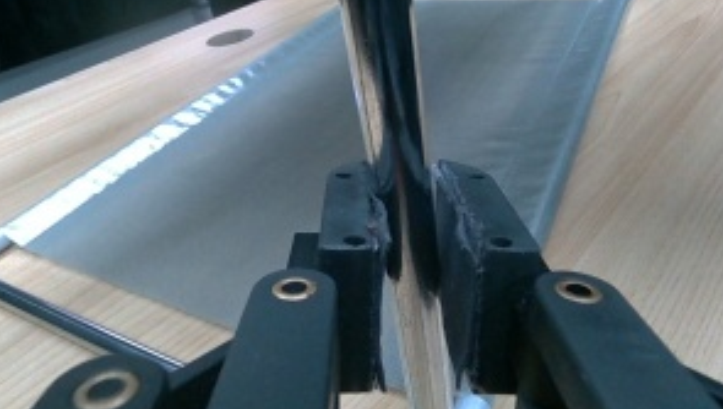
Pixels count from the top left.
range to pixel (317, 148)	32.6 cm.
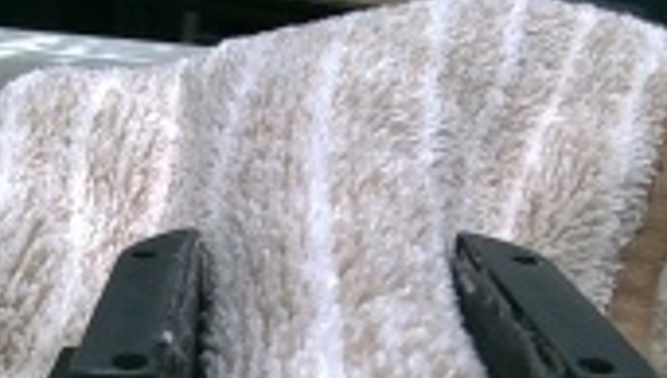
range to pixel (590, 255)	13.2 cm.
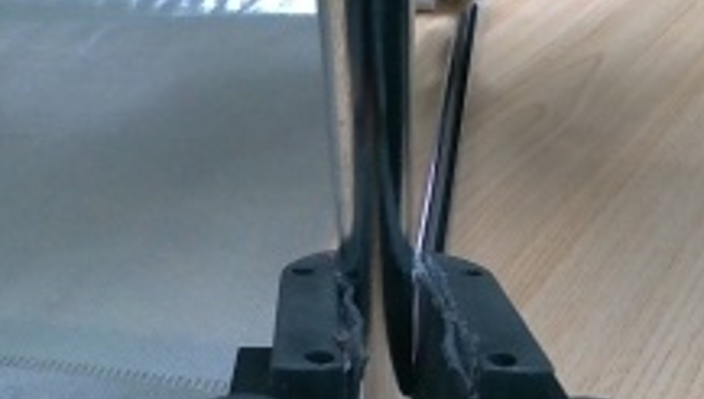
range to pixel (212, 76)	30.2 cm.
